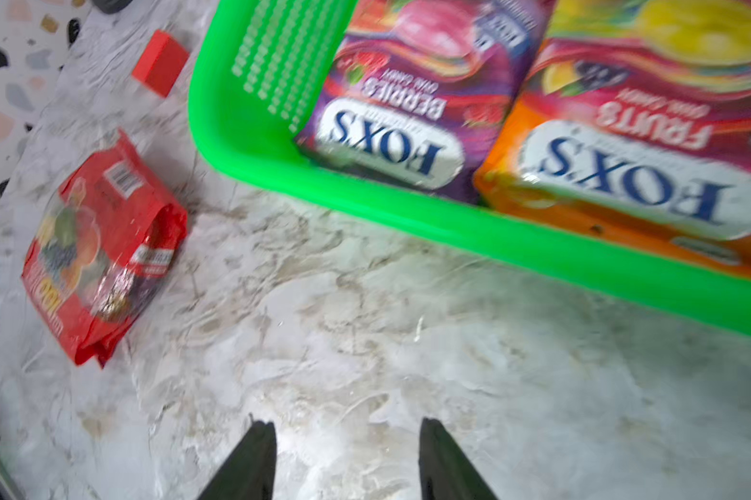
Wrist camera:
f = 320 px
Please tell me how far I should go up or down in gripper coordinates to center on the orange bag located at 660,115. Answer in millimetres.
74 mm up

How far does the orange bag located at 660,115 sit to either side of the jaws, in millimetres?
150 mm right

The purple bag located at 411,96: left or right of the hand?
right

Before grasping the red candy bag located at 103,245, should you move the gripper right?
no

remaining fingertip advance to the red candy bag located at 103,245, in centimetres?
19 cm

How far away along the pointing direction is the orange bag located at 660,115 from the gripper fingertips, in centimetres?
11 cm

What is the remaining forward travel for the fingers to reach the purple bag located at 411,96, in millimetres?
156 mm

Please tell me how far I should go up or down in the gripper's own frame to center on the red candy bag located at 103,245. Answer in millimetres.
35 mm down

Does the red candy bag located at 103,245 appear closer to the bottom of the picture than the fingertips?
no

